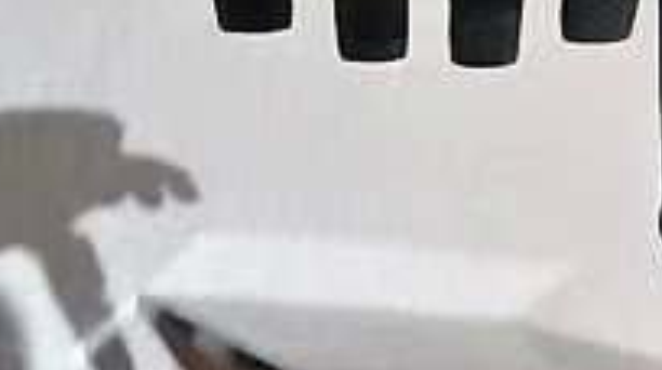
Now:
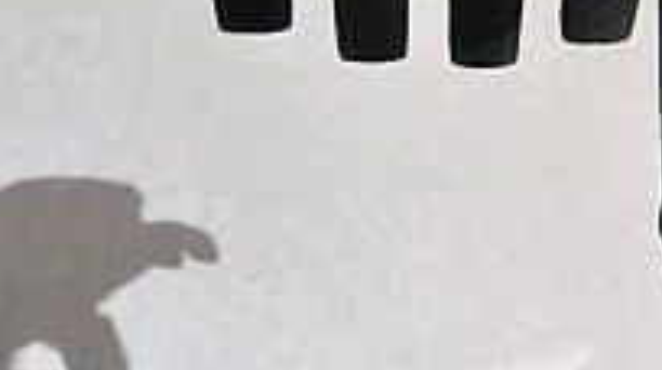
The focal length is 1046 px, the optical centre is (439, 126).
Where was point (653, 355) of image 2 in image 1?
[631, 278]
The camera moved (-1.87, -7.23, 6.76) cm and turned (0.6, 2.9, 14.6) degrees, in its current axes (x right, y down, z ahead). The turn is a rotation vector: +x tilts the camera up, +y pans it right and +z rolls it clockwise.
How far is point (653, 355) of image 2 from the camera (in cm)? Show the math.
Match in image 1: (631, 278)
Lens distortion: small
Without the rotation = (631, 278) rotated by (-0.6, -2.9, -14.6) degrees = (611, 241)
Disparity in y = 241 - 355 = -114 px
Pixels from centre = 241 - 126 = 115 px
Depth = (focal length * move down - pixels from centre * move ahead) / disparity = (1046 * (-7.23) - 115 * 6.76) / (-114) = (-7562.58 - 777.4) / (-114) = -8339.98 / (-114) = 73.2 cm
